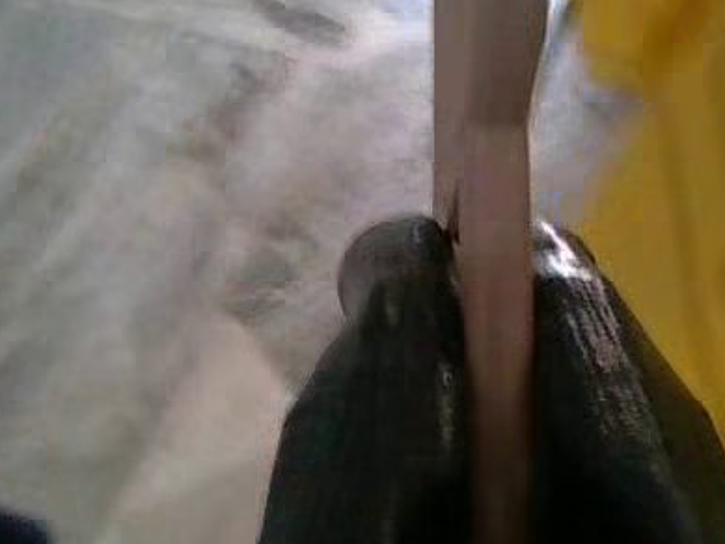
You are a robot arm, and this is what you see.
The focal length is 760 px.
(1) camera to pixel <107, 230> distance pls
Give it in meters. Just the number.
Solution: 0.912
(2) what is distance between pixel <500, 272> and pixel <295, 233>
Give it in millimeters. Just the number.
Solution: 876
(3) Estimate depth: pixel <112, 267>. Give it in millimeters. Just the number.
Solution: 888
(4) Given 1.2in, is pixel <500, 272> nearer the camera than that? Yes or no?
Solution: No
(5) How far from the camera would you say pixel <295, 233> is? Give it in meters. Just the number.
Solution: 0.939
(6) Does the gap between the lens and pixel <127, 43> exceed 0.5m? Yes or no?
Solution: Yes
